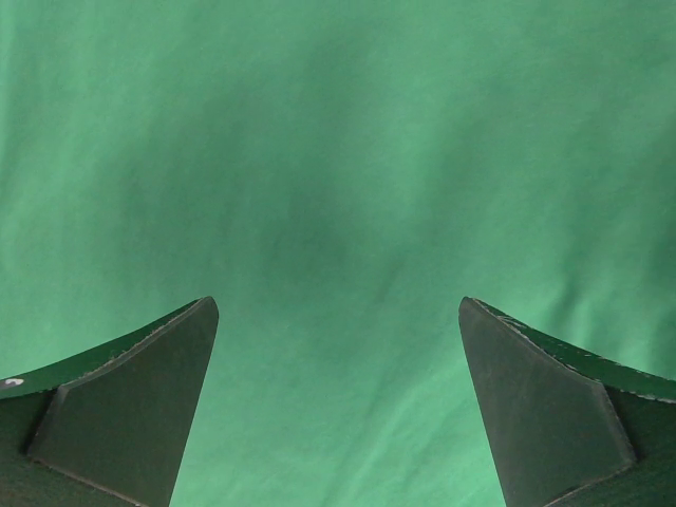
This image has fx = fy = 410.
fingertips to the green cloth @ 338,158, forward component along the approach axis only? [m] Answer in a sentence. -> The axial distance from the jaws to the green cloth @ 338,158 is 0.055 m.
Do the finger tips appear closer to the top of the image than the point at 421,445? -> Yep.
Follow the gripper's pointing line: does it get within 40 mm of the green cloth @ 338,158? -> Yep.
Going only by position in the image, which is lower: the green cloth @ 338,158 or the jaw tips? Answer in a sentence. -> In the image, the jaw tips appear lower than the green cloth @ 338,158.
